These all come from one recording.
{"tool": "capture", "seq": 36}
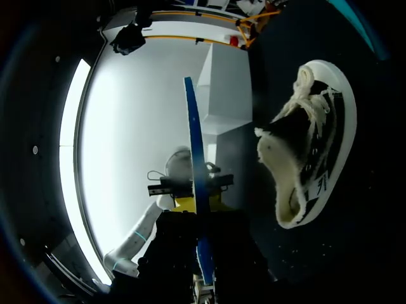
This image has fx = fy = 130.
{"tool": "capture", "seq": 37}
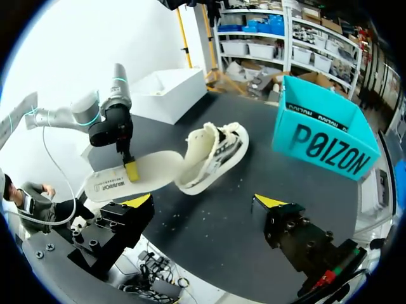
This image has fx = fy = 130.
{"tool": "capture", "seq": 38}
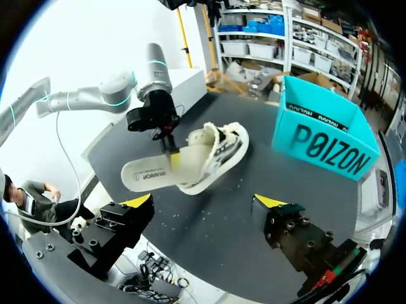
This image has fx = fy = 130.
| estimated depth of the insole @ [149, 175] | 25.1 cm. |
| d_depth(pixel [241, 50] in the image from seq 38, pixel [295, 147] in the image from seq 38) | 132.0 cm. |
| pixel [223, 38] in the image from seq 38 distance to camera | 211.1 cm. |
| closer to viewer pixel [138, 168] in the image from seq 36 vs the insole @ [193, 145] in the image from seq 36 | The insole @ [193, 145] in the image from seq 36. |
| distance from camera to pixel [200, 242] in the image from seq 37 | 25.8 cm. |
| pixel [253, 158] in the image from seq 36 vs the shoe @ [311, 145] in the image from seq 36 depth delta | 26.9 cm. |
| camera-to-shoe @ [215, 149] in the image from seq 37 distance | 29.1 cm. |
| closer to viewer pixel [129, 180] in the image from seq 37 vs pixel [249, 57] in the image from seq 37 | Pixel [129, 180] in the image from seq 37. |
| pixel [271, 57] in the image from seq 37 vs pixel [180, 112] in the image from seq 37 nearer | Pixel [180, 112] in the image from seq 37. |
